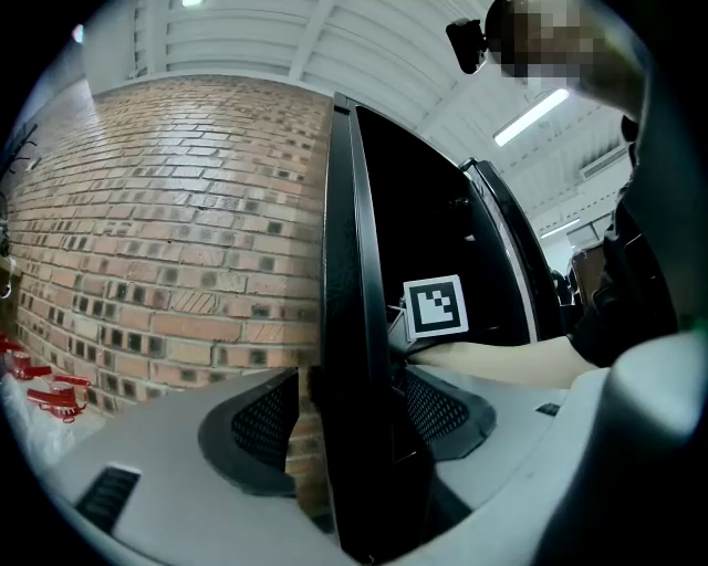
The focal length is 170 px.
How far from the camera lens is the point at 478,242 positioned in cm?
30.8

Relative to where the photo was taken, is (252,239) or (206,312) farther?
(252,239)

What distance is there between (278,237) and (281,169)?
0.293 meters

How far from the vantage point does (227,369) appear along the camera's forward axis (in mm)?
298

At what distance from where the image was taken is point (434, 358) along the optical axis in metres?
0.185

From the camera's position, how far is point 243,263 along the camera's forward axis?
38.3 cm

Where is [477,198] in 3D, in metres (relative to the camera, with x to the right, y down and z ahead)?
(0.279, -0.189, 0.310)

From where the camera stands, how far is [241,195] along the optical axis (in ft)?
1.393

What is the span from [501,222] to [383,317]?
380 mm

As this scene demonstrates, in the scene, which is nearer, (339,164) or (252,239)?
(339,164)

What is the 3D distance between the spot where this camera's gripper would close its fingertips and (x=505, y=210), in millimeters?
398

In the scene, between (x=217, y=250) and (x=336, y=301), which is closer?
(x=336, y=301)

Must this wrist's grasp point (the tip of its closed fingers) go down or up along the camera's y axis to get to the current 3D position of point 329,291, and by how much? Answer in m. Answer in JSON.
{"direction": "up", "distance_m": 0.048}

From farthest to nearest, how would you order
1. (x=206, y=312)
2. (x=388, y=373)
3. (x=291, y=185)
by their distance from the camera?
(x=291, y=185) > (x=206, y=312) > (x=388, y=373)

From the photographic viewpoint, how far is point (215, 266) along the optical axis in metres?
0.346

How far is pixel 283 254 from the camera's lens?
0.439m

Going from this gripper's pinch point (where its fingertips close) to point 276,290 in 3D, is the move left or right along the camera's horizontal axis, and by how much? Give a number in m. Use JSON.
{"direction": "left", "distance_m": 0.210}

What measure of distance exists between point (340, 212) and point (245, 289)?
1.259ft

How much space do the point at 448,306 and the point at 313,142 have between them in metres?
0.874

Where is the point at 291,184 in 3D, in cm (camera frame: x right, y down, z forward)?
(-22.2, -33.7, 51.4)

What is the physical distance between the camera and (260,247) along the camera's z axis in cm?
41.4

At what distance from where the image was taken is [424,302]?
17.9 cm

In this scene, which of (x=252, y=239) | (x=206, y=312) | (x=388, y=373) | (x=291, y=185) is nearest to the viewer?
(x=388, y=373)

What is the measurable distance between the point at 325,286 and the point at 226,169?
2.164 ft

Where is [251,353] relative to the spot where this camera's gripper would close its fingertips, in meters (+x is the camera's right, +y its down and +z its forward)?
(-0.248, 0.116, 0.224)

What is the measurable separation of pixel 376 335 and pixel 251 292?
388 millimetres

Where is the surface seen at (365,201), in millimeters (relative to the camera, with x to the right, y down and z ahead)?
(7, -52, 104)
